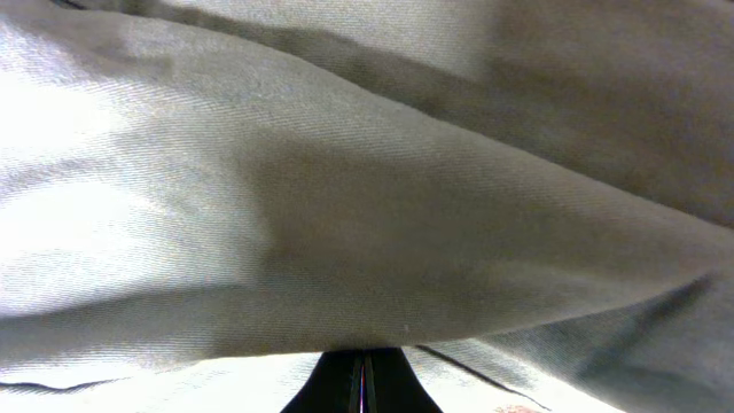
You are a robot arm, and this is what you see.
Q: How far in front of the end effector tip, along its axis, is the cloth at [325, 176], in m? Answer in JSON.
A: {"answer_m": 0.010}
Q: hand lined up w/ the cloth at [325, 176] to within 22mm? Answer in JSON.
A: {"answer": false}
